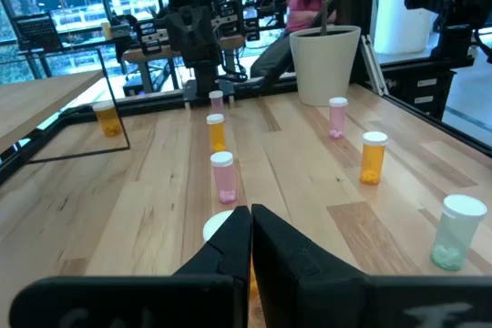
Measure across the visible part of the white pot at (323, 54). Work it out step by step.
Physical size ≈ 11.3 cm
Edges: (295, 69), (353, 63)
Size in the image = √((353 - 295)² + (69 - 63)²) = 58 px
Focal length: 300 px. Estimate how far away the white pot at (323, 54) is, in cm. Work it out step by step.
Depth = focal length × physical size / size in the image = 300 × 11.3 / 58 = 58.4 cm
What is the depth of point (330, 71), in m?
0.58
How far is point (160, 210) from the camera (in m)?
0.38
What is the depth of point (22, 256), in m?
0.33
